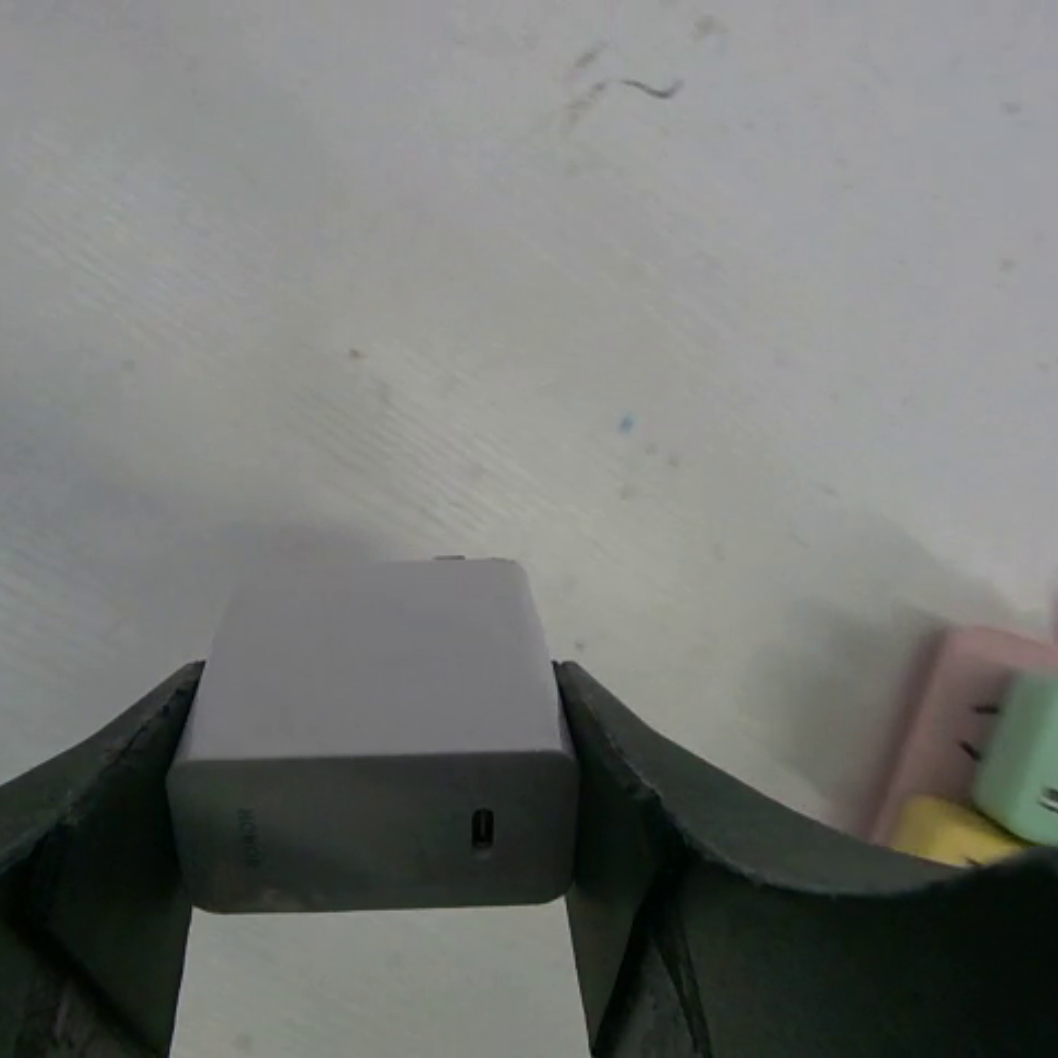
To slide the green charger at pixel [1050, 781] toward the centre of the photo, which side of it should you push on, left or right? Answer in JSON.
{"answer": "right"}
A vertical line sweeps across the photo from left to right. Which does it reach last, the green charger at pixel [1050, 781] or the plug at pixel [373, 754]? Answer in JSON.
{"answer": "the green charger"}
An instruction says 'move ___ from the plug to reach the yellow charger at pixel [942, 832]' in the camera's view. Which word would make it wrong, right or left? Answer in JSON.
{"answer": "left"}
Which thirds line would the pink power strip have to cross the centre of the frame to reach: left or right? Answer in JSON.
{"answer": "left"}
